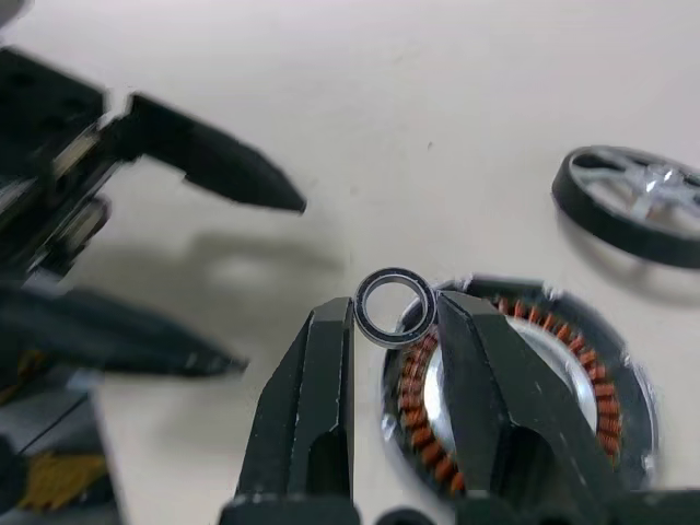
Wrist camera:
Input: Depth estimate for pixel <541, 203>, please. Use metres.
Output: 0.224
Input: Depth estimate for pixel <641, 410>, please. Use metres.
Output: 0.150
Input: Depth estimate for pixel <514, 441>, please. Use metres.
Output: 0.062
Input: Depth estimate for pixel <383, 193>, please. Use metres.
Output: 0.229
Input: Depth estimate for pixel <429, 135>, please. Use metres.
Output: 0.254
